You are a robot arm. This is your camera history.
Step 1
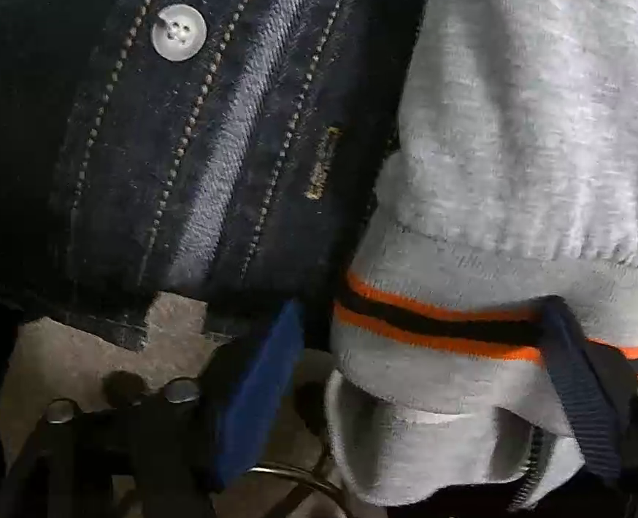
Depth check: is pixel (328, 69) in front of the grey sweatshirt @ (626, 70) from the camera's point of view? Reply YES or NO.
NO.
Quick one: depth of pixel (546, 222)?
86 millimetres.
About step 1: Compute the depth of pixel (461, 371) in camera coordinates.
110 millimetres.
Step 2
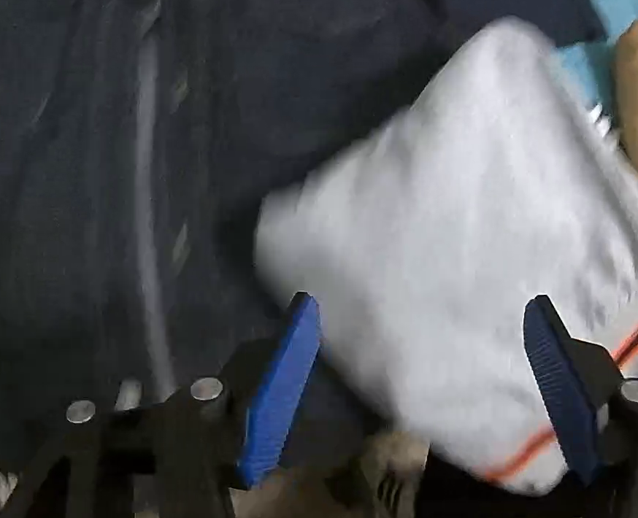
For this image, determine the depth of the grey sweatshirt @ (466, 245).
241 millimetres.
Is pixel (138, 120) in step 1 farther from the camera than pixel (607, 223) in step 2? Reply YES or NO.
NO.
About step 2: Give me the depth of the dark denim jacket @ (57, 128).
227 millimetres.
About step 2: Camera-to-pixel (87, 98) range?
234 millimetres.
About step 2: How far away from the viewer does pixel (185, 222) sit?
247 millimetres.
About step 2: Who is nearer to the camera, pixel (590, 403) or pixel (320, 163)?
Pixel (590, 403).
